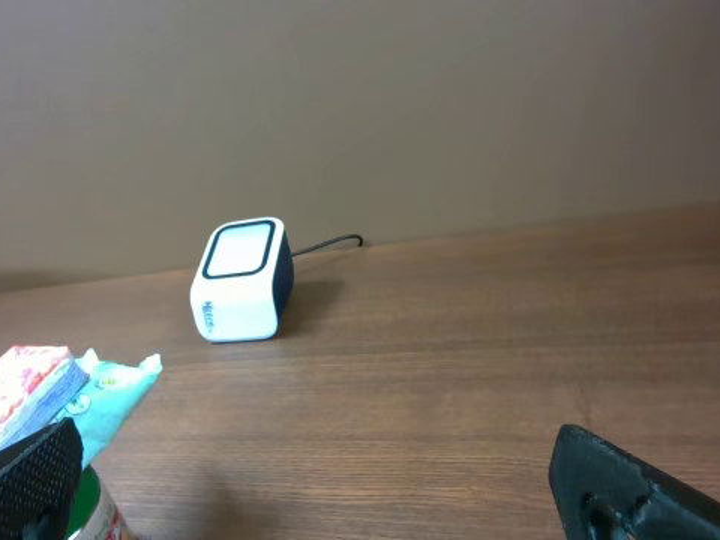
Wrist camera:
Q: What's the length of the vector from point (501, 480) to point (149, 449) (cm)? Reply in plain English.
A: Close to 26 cm.
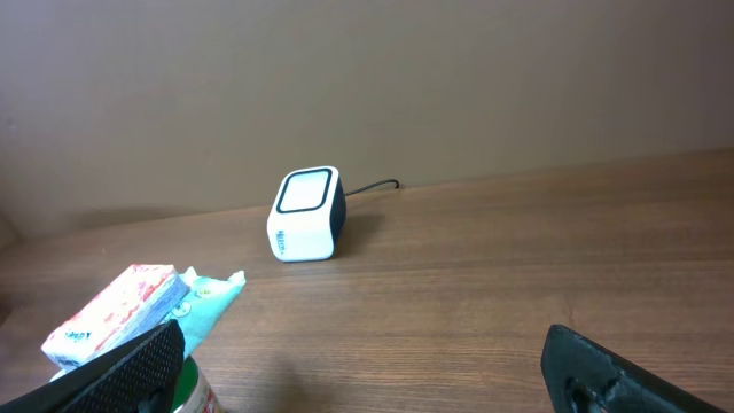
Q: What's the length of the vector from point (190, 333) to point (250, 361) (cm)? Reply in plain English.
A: Close to 12 cm.
